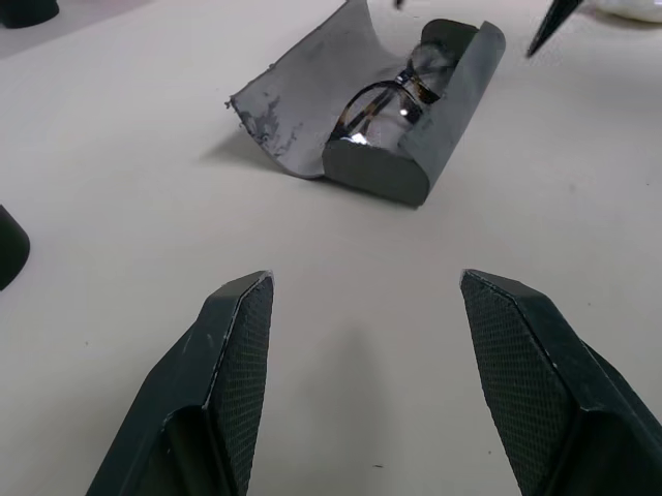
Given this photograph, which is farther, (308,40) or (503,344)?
(308,40)

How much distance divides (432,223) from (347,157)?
2.12 inches

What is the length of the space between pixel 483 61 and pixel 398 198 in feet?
0.359

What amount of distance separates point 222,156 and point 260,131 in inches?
1.34

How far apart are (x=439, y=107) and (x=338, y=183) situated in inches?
2.54

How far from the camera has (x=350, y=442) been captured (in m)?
0.128

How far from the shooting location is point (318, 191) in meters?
0.225

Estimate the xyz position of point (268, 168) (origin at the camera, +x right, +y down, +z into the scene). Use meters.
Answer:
(-0.038, -0.047, 0.241)

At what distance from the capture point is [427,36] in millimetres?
283

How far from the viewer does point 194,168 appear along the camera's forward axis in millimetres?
246

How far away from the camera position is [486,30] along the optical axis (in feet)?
0.826

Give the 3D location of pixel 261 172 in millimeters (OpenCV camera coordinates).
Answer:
(-42, -45, 239)

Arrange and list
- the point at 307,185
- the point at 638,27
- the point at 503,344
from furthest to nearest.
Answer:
the point at 638,27
the point at 307,185
the point at 503,344

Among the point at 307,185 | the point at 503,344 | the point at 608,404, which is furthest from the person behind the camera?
the point at 307,185

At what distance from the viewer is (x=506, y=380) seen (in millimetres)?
78

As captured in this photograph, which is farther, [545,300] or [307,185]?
[307,185]

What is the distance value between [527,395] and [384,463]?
6.8 cm

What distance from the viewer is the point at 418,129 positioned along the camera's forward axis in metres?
0.192

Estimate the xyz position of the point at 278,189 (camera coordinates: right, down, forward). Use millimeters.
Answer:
(-30, -33, 228)

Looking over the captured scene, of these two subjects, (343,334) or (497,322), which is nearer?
(497,322)

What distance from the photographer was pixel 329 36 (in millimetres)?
261

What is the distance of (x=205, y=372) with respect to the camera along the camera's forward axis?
0.062m

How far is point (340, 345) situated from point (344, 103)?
0.171m
